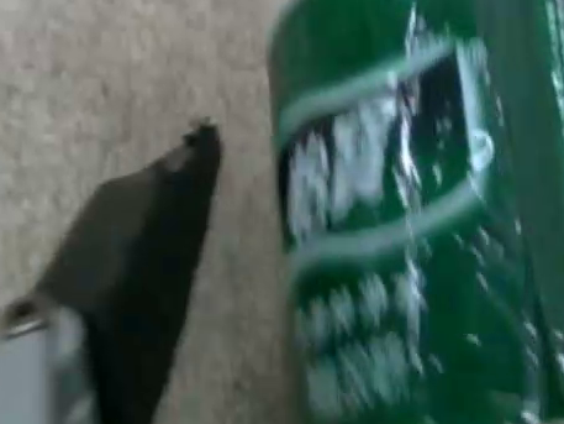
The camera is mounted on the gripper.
Question: Say which is more distant from the camera: pixel (16, 95) or pixel (502, 387).
Answer: pixel (16, 95)

Question: How far back is pixel (199, 422) relative to pixel (534, 284), as seen by the camera (meters)?
Answer: 0.056

Question: Does pixel (32, 160) lie beyond 0.3 m of the camera? Yes or no?
Answer: no

Question: How much distance separates the camera from pixel (35, 59) (meters)?
Answer: 0.144

Question: Estimate the camera's range to pixel (135, 136). Use meters.
Answer: 0.142

